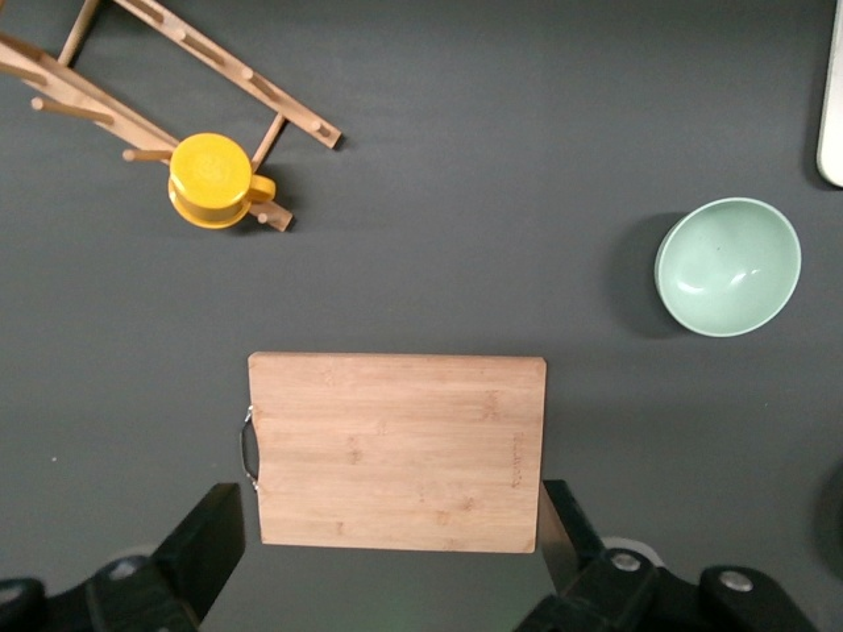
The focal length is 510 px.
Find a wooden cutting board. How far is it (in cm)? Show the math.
Pixel: (387, 450)
Opposite edges: (258, 449), (540, 455)
Apparent span = √((540 - 258)² + (455 - 449)²) = 282 px
Real span ≈ 32.5 cm
Distance from the camera = focal length · real span / apparent span = 510 · 32.5 / 282 = 58.8 cm
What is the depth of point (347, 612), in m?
0.64
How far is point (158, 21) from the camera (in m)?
0.46
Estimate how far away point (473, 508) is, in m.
0.59
